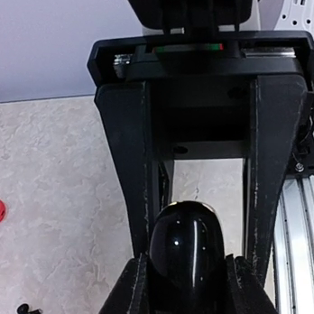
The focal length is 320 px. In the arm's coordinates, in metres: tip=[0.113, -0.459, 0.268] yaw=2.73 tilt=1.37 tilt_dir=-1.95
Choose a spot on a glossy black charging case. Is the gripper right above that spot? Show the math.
Glossy black charging case: pixel (185, 253)
Going straight down, the gripper lands at: (185, 271)
Gap right in the picture ≈ 0.004 m
Gap up in the picture ≈ -0.006 m (measured parallel to the ground, though from here the point appears above the landing spot)
Picture right, in the arm's axes = (cos(yaw), sin(yaw)) = (cos(2.73), sin(2.73)) = (-0.916, 0.400)
Picture up, in the arm's axes = (-sin(yaw), cos(yaw)) = (-0.400, -0.916)
Move = gap right × picture right + gap up × picture up = 0.004 × (-0.916, 0.400) + (-0.006) × (-0.400, -0.916) = (-0.001, 0.007) m
New position = tip + move = (0.113, -0.459) + (-0.001, 0.007) = (0.112, -0.452) m
Length of the move = √((-0.001)² + 0.007²) = 0.007 m
Lined up (within 0.02 m)? 0.007 < 0.02, so yes
